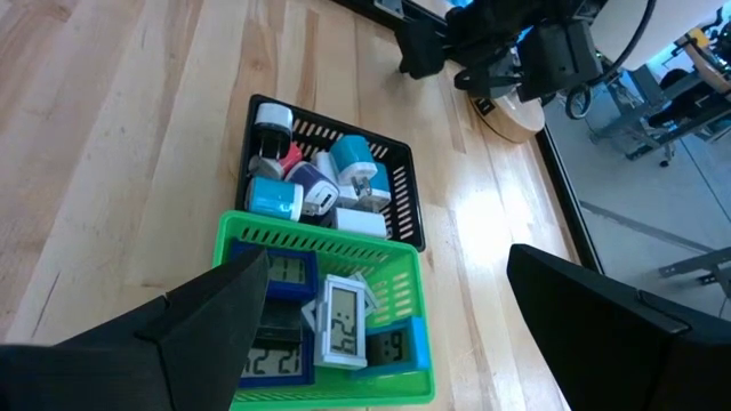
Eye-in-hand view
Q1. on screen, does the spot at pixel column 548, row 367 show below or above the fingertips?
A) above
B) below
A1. B) below

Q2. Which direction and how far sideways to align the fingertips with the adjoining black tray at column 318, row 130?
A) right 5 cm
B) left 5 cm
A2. B) left 5 cm

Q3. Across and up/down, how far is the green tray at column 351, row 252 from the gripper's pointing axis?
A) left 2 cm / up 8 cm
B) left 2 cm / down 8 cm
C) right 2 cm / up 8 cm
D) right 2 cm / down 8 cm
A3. B) left 2 cm / down 8 cm

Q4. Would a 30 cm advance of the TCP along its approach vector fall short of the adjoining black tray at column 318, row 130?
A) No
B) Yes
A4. A) No

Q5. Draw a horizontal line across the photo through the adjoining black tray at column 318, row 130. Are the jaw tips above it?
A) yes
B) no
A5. B) no

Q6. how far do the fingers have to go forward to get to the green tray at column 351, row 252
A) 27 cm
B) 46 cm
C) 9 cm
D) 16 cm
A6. D) 16 cm

